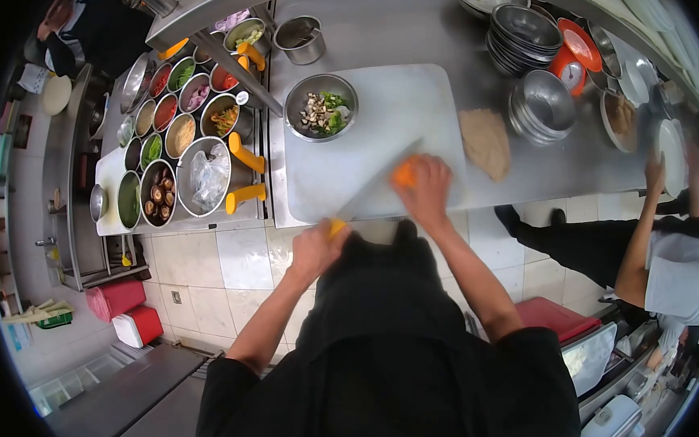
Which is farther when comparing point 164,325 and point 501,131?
point 164,325

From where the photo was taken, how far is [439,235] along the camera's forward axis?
0.442 m

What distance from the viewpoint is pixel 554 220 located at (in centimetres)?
117.8

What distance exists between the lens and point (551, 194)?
0.486 m

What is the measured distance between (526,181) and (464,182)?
0.606 feet

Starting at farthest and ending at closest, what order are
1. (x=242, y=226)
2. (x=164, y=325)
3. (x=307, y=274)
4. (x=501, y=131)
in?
(x=164, y=325) > (x=242, y=226) > (x=501, y=131) > (x=307, y=274)

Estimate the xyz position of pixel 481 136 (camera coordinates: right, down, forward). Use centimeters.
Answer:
(29.4, -18.4, 47.2)

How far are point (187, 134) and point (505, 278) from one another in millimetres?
1687

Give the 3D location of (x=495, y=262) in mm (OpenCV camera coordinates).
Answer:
(861, 269, 1267)

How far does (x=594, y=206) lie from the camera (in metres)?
1.131

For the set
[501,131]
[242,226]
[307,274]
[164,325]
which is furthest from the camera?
[164,325]

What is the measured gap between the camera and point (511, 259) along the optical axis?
3.986 feet

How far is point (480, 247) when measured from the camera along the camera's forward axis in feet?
4.238

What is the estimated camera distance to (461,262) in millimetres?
399

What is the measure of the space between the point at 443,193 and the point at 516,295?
1.314 metres

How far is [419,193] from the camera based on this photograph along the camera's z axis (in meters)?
0.459

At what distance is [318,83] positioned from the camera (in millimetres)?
506

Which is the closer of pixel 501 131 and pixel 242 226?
pixel 501 131

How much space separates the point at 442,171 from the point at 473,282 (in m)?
0.212

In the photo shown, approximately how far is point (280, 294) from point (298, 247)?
0.094 m

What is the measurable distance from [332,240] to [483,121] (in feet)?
1.406

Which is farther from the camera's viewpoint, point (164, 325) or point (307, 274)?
point (164, 325)

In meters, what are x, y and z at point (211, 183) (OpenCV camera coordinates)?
(-0.317, -0.078, 0.500)
